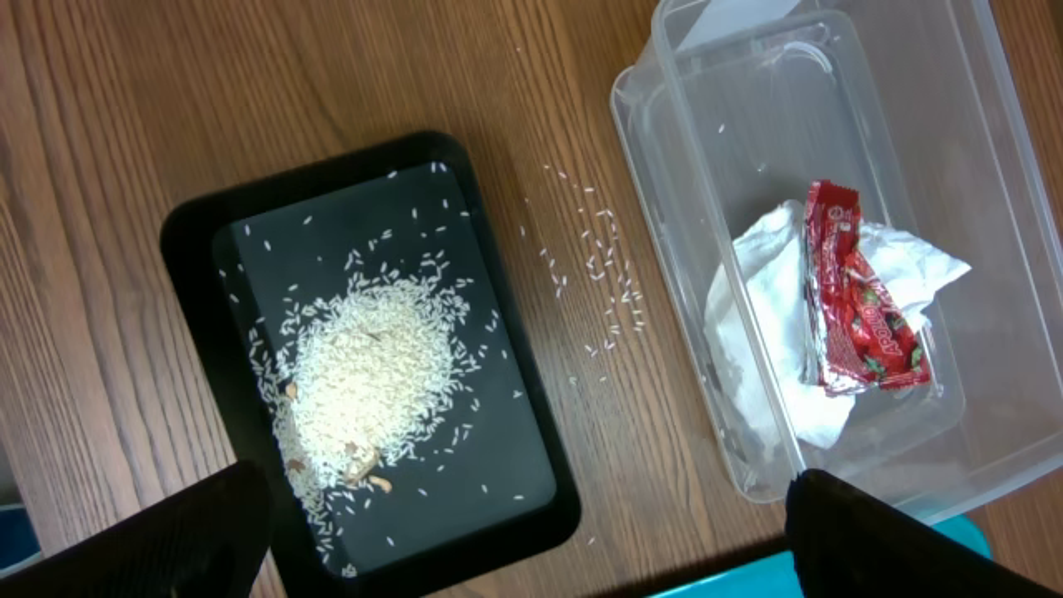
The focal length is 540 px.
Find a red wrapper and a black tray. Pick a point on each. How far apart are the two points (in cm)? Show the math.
Red wrapper: at (866, 351), depth ≈ 33.2 cm
Black tray: at (462, 530), depth ≈ 36.9 cm
Difference in the image plane ≈ 28.4 cm
Depth difference = 36.9 - 33.2 = 3.7 cm
Distance = sqrt(difference in the image plane^2 + depth difference^2) = sqrt(28.4^2 + 3.7^2) = 28.6 cm
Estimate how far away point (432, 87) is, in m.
0.362
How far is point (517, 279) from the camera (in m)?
0.371
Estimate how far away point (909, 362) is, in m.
0.324
